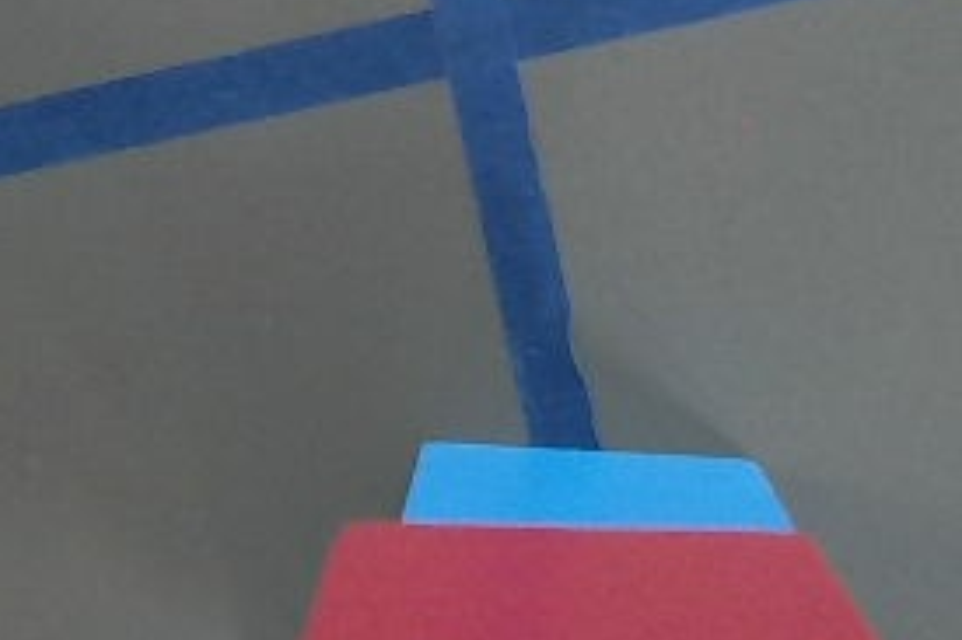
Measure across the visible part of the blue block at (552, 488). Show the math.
Physical span ≈ 4.8 cm
Edge pixels: (415, 482), (779, 498)
Apparent span = √((779 - 415)² + (498 - 482)²) = 364 px
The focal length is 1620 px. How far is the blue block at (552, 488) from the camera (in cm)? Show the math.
Distance from the camera = focal length · physical span / apparent span = 1620 · 4.8 / 364 = 21.4 cm
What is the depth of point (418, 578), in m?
0.154
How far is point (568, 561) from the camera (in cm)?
16.0
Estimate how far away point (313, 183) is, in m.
0.233
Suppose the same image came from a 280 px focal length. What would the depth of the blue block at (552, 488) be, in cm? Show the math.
Distance from the camera = focal length · physical span / apparent span = 280 · 4.8 / 364 = 3.7 cm
